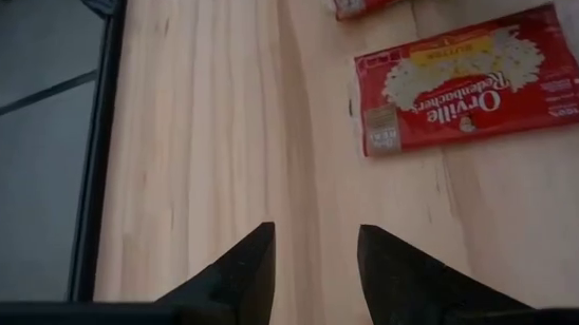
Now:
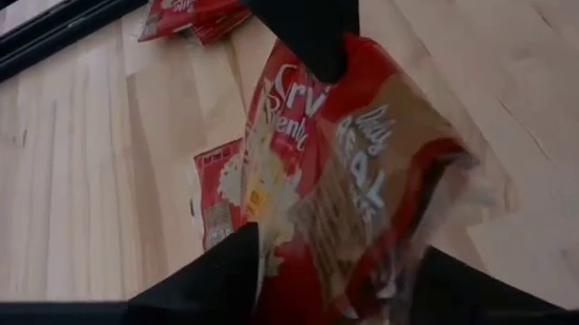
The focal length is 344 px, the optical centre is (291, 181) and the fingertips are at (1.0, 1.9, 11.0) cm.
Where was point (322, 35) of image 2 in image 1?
out of view
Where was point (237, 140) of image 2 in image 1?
[408, 44]
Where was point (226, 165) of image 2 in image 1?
[394, 69]
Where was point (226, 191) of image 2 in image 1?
[393, 95]
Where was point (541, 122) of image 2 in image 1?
out of view
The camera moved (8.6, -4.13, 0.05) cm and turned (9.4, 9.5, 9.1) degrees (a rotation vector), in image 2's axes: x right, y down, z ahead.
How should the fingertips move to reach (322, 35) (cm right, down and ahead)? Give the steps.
In image 1: out of view, so can't triangulate
Depth by eye ≈ 9.5 cm
Right of the camera = (x - centre x) × depth / focal length = (322 - 291) × 9.5 / 344 = 0.9 cm
Down from the camera = (y - centre y) × depth / focal length = (35 - 181) × 9.5 / 344 = -4.0 cm
Offset = (right, down, depth) - fingertips = (0.9, -4.0, 9.5) - (1.0, 1.9, 11.0) = (-0.1, -5.9, -1.5) cm
Is that point where the fingertips would close? no
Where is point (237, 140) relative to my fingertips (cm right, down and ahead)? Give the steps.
In image 1: (408, 44)
Lens distortion: small
Corrected for the turn = (408, 44) rotated by (-9.4, -9.5, -9.1) degrees = (327, 99)
Parallax in x = 327 - 237 = 90 px
Pixels from centre = 327 - 291 = 36 px
Depth = (focal length × move right - pixels from centre × move ahead) / parallax = (344 × 8.6 - 36 × 0.05) / 90 = (2958.4 - 1.8) / 90 = 2956.6 / 90 = 32.9 cm
Right of the camera = (x - centre x) × depth / focal length = (237 - 291) × 32.9 / 344 = -5.2 cm
Down from the camera = (y - centre y) × depth / focal length = (140 - 181) × 32.9 / 344 = -3.9 cm
Offset = (right, down, depth) - fingertips = (-5.2, -3.9, 32.9) - (1.0, 1.9, 11.0) = (-6.2, -5.8, 21.9) cm
Is that point where the fingertips would close? no
